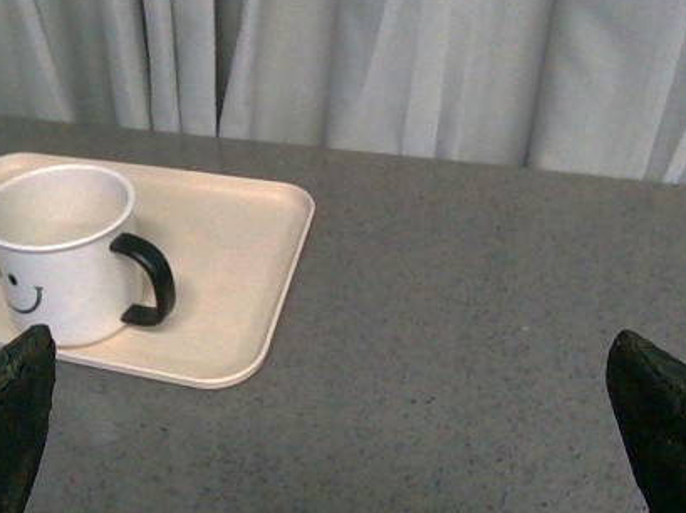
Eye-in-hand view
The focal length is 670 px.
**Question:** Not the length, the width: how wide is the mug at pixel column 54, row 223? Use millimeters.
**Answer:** roughly 87 millimeters

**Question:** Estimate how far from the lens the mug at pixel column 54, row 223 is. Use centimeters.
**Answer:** roughly 45.3 centimeters

